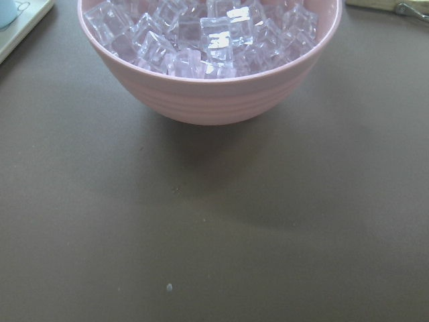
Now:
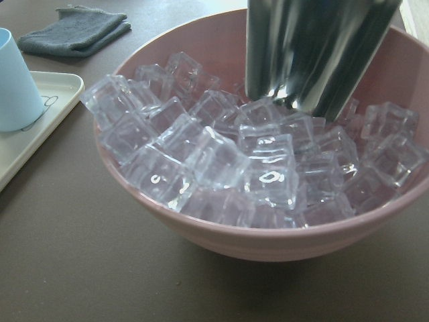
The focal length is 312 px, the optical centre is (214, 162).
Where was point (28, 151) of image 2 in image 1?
[8, 48]
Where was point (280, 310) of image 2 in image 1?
[212, 165]
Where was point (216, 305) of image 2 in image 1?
[167, 162]
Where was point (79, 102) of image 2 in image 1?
[52, 7]
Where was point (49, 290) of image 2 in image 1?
[39, 151]
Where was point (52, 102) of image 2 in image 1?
[25, 8]
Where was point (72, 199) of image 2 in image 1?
[52, 89]
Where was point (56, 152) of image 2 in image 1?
[33, 51]
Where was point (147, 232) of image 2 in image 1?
[116, 115]
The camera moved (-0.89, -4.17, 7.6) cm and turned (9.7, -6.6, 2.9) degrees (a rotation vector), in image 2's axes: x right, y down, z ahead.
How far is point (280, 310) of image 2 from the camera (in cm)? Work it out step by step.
Match in image 1: (212, 165)
Lens distortion: small
Without the rotation = (212, 165) rotated by (-9.7, 6.6, -2.9) degrees = (250, 218)
Shift in y = 218 − 310 = -92 px
Pixels from centre = 218 − 162 = 56 px
Depth = (focal length × move down − pixels from centre × move ahead) / shift = (312 × (-4.17) − 56 × 7.6) / (-92) = (-1301.04 − 425.6) / (-92) = -1726.64 / (-92) = 18.8 cm
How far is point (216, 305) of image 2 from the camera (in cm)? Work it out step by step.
Match in image 1: (167, 162)
Lens distortion: small
Without the rotation = (167, 162) rotated by (-9.7, 6.6, -2.9) degrees = (204, 217)
Shift in y = 217 − 305 = -88 px
Pixels from centre = 217 − 162 = 55 px
Depth = (focal length × move down − pixels from centre × move ahead) / shift = (312 × (-4.17) − 55 × 7.6) / (-88) = (-1301.04 − 418) / (-88) = -1719.04 / (-88) = 19.5 cm
